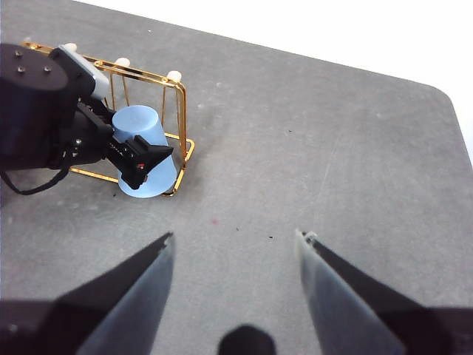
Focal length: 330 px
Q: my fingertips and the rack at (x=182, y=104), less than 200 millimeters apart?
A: No.
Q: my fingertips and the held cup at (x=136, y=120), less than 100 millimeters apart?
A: No.
